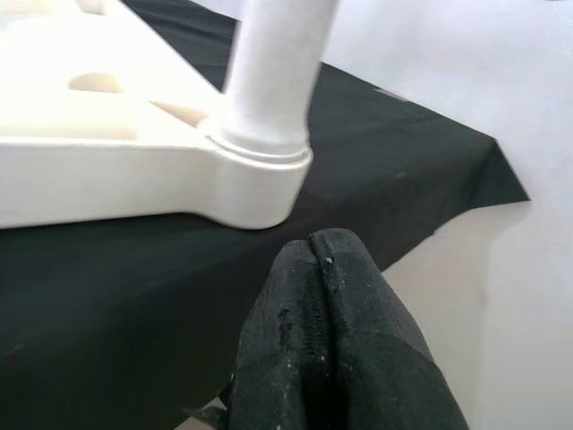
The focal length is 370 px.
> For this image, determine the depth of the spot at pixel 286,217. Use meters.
It's roughly 0.214 m from the lens.
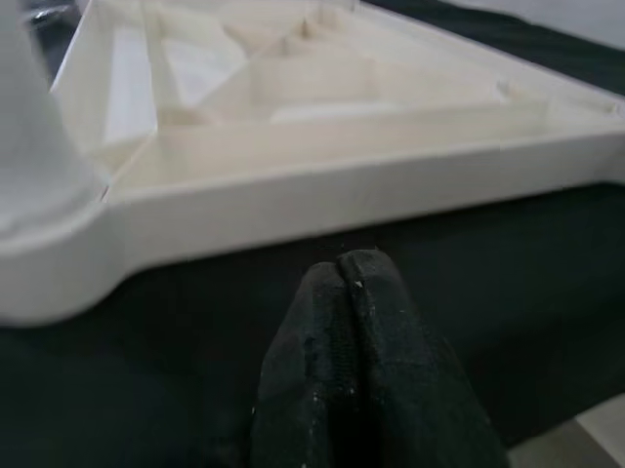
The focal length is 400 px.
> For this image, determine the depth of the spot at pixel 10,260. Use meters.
It's roughly 0.093 m from the lens.
